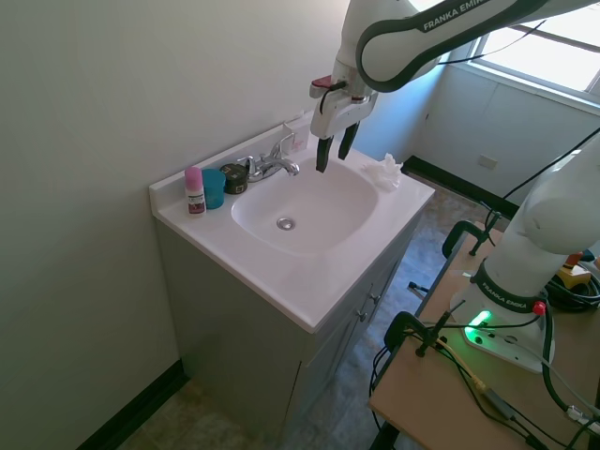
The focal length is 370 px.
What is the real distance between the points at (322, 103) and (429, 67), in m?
0.18
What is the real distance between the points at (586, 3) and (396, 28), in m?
0.23
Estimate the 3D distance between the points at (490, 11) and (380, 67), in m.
0.15
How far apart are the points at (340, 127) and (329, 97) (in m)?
0.08
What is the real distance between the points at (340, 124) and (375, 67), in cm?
18.1
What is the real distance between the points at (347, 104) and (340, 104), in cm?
2.9
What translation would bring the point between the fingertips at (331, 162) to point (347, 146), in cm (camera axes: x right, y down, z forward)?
3.6, -3.7, 0.4
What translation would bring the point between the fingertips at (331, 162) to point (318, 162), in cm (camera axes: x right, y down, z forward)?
-3.2, 0.7, -4.1
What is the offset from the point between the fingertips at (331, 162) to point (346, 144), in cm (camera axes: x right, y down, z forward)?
3.4, -4.1, 0.3
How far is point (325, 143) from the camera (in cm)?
73.8
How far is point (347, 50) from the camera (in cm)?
64.6
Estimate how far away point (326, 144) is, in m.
0.74
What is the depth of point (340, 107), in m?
0.68
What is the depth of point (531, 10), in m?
0.45
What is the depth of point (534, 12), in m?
0.46
